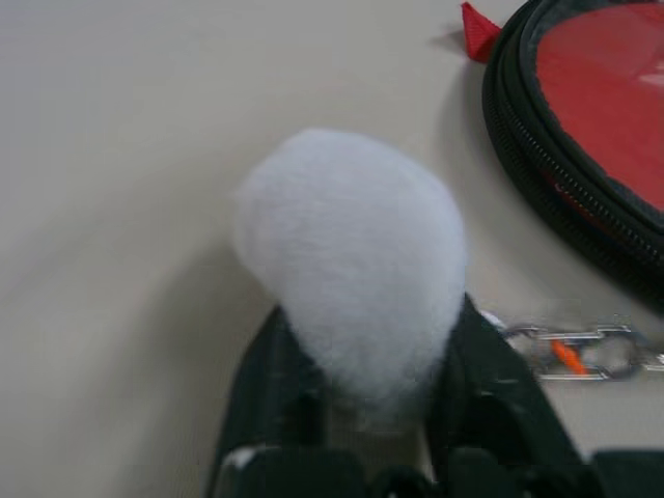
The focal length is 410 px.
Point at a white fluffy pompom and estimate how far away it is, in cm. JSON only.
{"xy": [349, 230], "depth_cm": 6.8}
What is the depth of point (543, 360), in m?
0.104
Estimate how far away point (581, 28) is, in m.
0.169
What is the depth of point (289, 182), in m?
0.075
